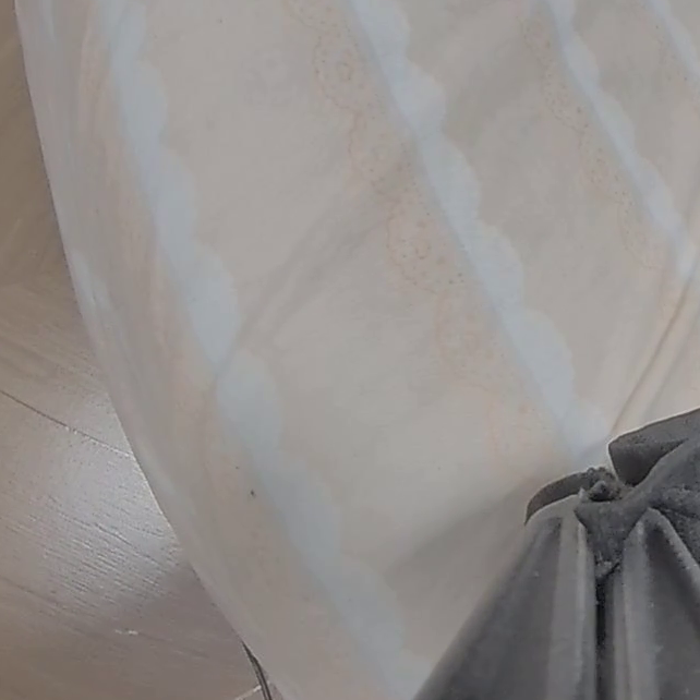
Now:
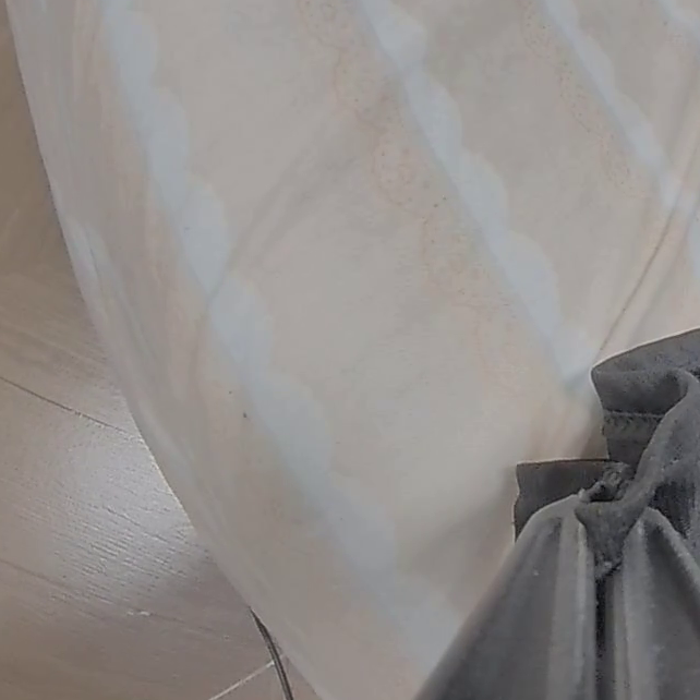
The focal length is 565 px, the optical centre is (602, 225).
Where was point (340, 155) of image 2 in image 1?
[354, 227]
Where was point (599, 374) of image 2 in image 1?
[611, 449]
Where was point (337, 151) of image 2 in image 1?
[351, 223]
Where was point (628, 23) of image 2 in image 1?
[649, 81]
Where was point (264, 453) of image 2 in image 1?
[271, 530]
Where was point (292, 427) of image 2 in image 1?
[301, 508]
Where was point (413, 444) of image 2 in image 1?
[423, 528]
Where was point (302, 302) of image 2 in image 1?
[313, 382]
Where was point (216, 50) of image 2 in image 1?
[227, 110]
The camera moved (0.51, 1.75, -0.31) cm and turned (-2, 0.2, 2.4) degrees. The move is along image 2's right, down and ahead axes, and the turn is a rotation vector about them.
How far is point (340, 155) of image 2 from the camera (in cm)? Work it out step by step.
Match in image 1: (354, 227)
Lens distortion: too large to triangulate
Estimated depth ≈ 14.5 cm
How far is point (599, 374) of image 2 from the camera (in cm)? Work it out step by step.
Match in image 1: (611, 449)
Lens distortion: too large to triangulate
Estimated depth ≈ 16.1 cm
